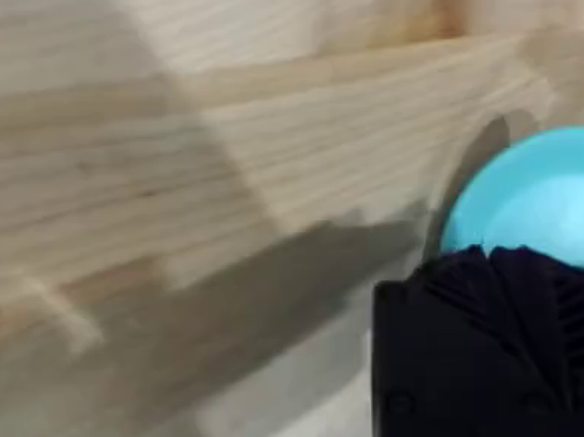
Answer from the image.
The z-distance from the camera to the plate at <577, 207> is 0.207 m.
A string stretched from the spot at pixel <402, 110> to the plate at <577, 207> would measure 0.086 m.
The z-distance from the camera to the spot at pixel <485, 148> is 0.225 m.
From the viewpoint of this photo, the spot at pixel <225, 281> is 0.157 m away.
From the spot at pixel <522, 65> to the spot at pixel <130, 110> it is 0.173 m.
